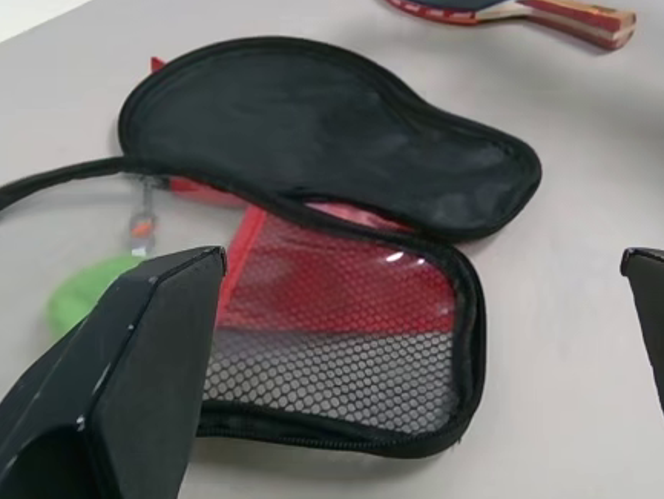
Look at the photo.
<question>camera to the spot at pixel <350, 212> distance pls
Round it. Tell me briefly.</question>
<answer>Measured from the camera, the spot at pixel <350, 212> is 30 centimetres away.</answer>
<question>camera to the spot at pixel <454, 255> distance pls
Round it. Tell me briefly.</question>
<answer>Measured from the camera, the spot at pixel <454, 255> is 28 centimetres away.</answer>
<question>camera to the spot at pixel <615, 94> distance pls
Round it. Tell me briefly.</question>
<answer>Measured from the camera, the spot at pixel <615, 94> is 39 centimetres away.</answer>
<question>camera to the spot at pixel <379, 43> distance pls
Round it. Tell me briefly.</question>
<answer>Measured from the camera, the spot at pixel <379, 43> is 47 centimetres away.</answer>
